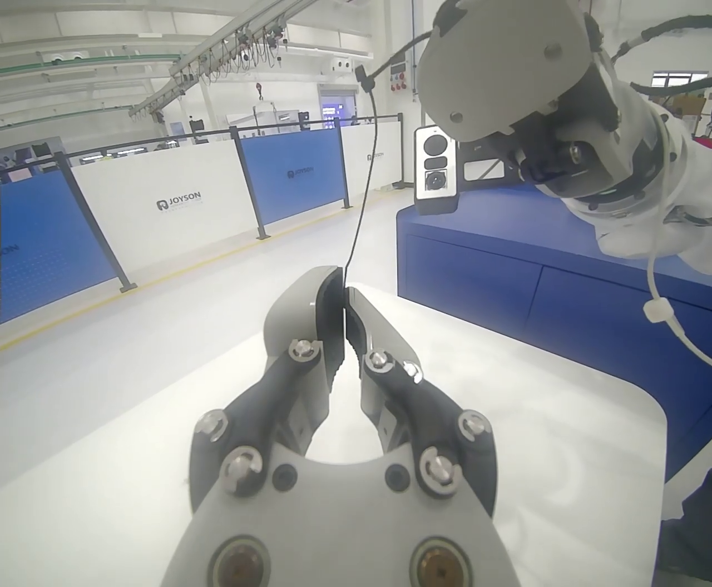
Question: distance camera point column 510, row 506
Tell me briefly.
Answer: Relative to the camera, point column 510, row 506 sits at a depth of 0.252 m.

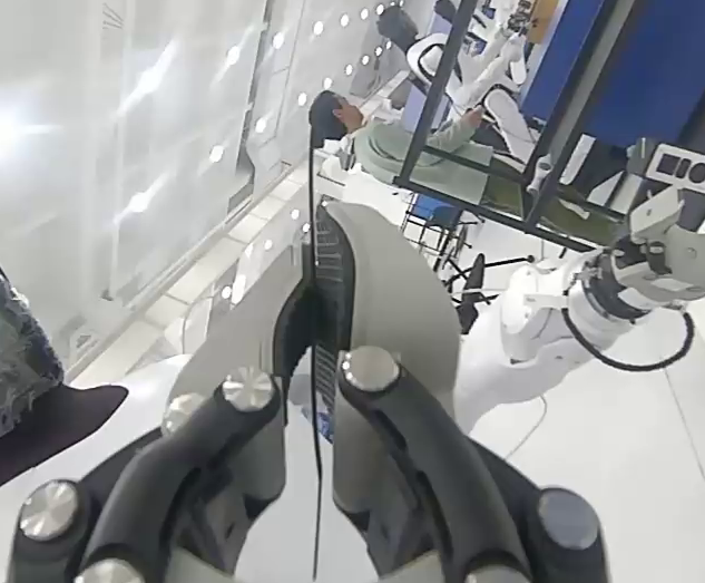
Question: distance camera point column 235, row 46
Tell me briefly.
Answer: Relative to the camera, point column 235, row 46 sits at a depth of 5.723 m.

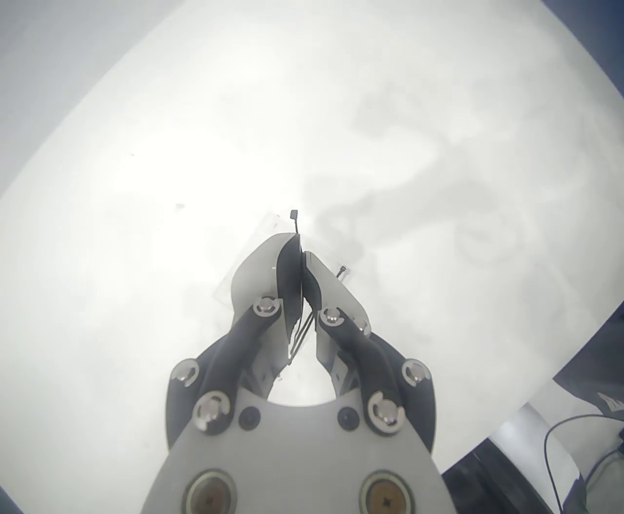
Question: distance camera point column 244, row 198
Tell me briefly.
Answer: Relative to the camera, point column 244, row 198 sits at a depth of 0.245 m.

